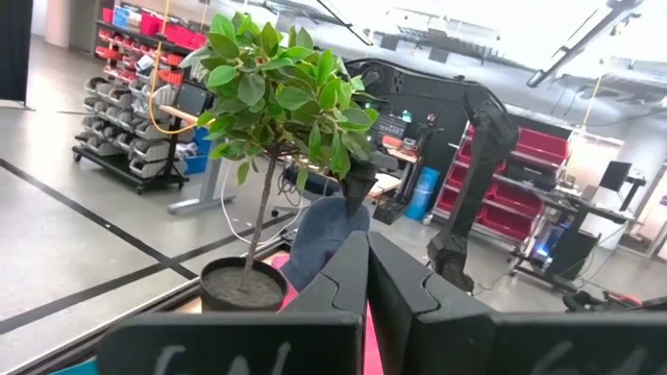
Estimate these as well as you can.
Q1. vertical distance from gripper axis to the plant @ (286,114) (gripper frame)? A rough figure will do.
A1. Jog 0.01 m up.

Q2. camera to the plant @ (286,114) distance pls
A rough figure will do.
A2. 0.35 m or so.

Q3. Need the left-right offset of the plant @ (286,114) wrt the fingertips. A rough figure will do.
A3. Maybe 0.06 m to the left.

